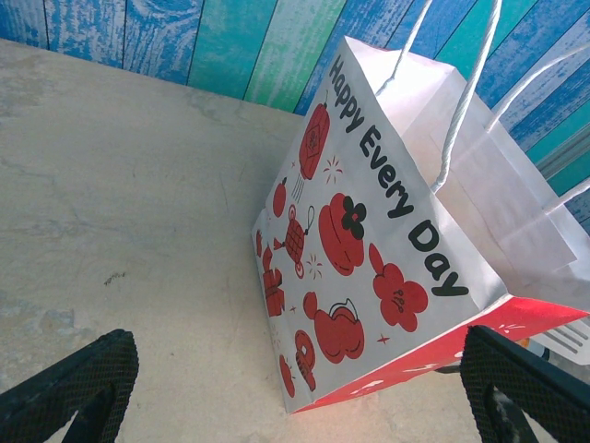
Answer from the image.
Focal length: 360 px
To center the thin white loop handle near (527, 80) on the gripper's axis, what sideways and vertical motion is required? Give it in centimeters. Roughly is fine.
right by 17 cm, up by 5 cm

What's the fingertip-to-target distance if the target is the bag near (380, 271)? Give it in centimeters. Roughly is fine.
14 cm

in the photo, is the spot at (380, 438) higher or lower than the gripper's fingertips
lower

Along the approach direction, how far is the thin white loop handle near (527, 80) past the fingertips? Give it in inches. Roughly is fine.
8 in

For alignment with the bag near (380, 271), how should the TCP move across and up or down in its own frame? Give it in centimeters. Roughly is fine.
right by 5 cm, down by 5 cm

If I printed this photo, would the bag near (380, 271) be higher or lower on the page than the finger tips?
higher

